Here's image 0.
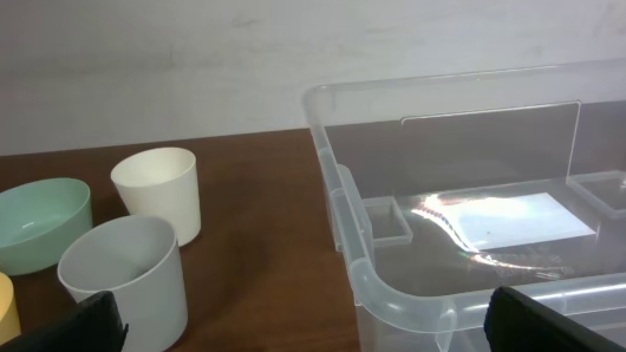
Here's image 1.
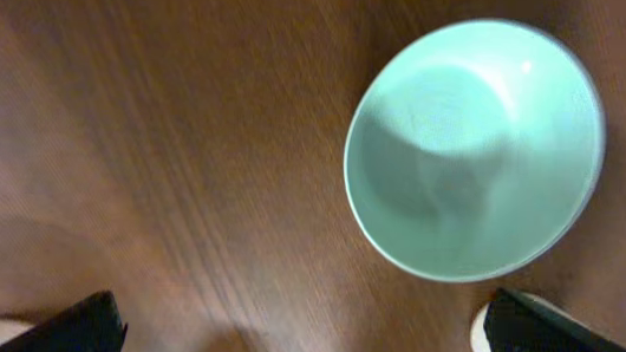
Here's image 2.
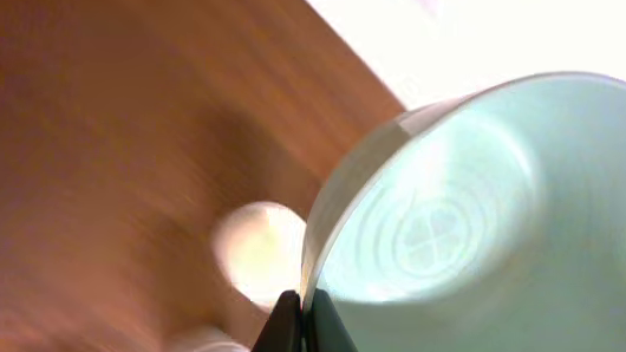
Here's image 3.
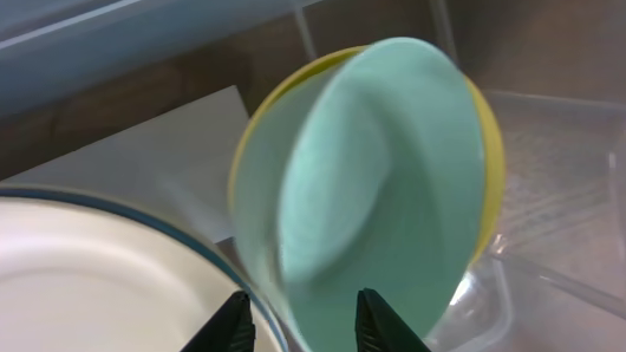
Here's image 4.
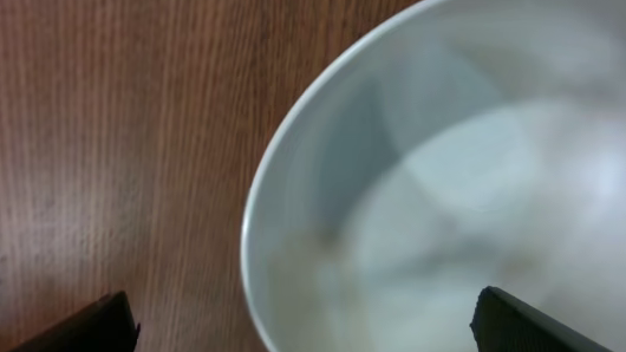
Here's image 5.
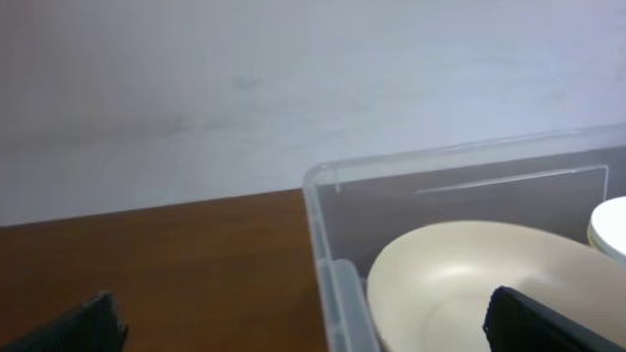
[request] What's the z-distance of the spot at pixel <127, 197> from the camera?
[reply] 59.4 cm
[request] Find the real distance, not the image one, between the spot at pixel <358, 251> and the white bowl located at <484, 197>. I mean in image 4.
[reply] 4.6 cm
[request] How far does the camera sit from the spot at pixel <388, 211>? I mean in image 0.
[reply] 40.4 cm
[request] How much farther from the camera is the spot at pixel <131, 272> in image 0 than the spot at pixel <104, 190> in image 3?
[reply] 11.0 cm
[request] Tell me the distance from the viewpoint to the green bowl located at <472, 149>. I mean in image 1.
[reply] 22.0 cm
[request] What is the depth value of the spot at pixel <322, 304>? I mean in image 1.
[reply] 24.2 cm
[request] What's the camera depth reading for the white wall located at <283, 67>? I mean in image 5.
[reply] 52.6 cm
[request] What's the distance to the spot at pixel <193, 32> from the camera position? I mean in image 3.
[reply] 17.9 cm
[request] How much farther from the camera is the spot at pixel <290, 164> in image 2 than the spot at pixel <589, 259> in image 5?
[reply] 10.9 cm
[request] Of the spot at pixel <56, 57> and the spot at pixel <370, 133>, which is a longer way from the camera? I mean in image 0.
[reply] the spot at pixel <56, 57>
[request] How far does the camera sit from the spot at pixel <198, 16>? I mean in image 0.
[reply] 52.7 cm
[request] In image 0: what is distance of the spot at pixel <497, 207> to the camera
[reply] 40.3 cm
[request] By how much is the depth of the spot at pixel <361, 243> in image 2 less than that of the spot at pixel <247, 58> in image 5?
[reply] 38.8 cm
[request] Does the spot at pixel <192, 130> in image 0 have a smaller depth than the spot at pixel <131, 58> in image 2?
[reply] no
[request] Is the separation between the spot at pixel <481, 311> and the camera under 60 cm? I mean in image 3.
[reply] yes
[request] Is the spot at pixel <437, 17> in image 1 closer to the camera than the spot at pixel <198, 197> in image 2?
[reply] yes
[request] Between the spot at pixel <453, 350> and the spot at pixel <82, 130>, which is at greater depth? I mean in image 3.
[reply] the spot at pixel <453, 350>
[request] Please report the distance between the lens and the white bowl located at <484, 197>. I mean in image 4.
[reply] 12.7 cm
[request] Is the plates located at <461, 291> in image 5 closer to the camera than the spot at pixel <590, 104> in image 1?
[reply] no
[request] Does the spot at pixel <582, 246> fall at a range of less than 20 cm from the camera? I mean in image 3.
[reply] no
